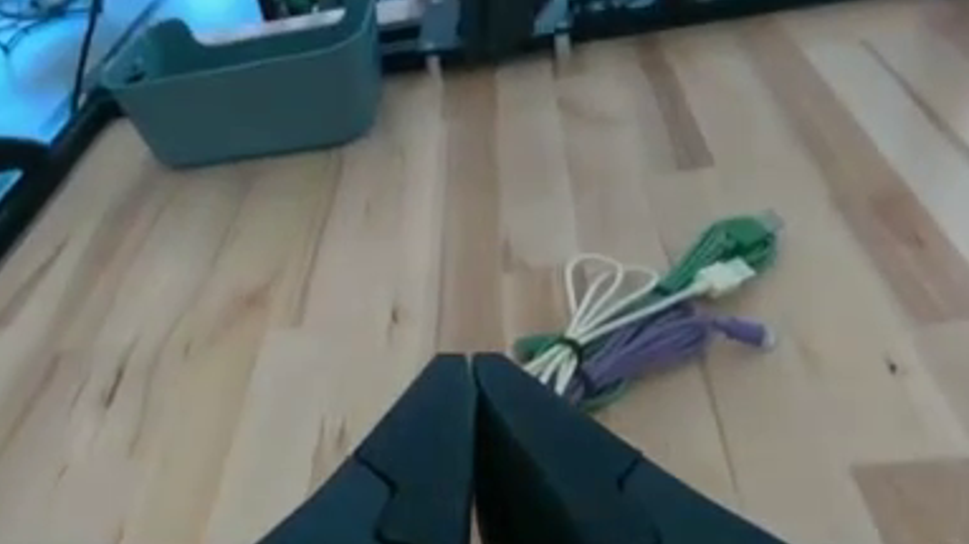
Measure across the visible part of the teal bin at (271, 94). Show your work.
Real span ≈ 19.8 cm
Opposite edges: (126, 111), (378, 54)
Apparent span = sqrt((378 - 126)^2 + (111 - 54)^2) = 258 px
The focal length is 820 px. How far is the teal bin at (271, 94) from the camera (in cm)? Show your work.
Distance from the camera = focal length * real span / apparent span = 820 * 19.8 / 258 = 62.9 cm
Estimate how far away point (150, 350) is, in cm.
47.9
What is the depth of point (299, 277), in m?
0.507
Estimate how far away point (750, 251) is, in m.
0.424
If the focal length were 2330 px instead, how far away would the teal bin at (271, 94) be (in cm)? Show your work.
Distance from the camera = focal length * real span / apparent span = 2330 * 19.8 / 258 = 178.8 cm
